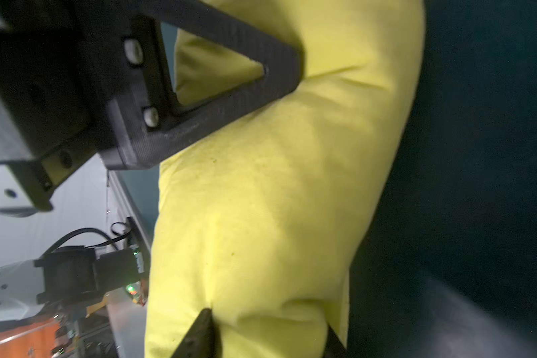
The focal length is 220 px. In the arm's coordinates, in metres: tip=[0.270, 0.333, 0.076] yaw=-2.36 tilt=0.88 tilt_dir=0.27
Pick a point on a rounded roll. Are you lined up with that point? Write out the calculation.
Rounded roll: pixel (276, 207)
Going straight down, the gripper lands at: (254, 324)
Offset right in the image ≈ 0.013 m
Offset up in the image ≈ 0.048 m
Image right, in the arm's axes = (cos(yaw), sin(yaw)) = (cos(-2.36), sin(-2.36)) = (-0.710, -0.704)
Image up, in the arm's axes = (-sin(yaw), cos(yaw)) = (0.704, -0.710)
Move = offset right · image right + offset up · image up = 0.013 · (-0.710, -0.704) + 0.048 · (0.704, -0.710) = (0.025, -0.043) m
New position = tip + move = (0.270, 0.333) + (0.025, -0.043) = (0.295, 0.290) m
Distance to move = √(0.025² + (-0.043)²) = 0.050 m
Lined up (within 0.02 m)? 0.050 ≥ 0.02, so no
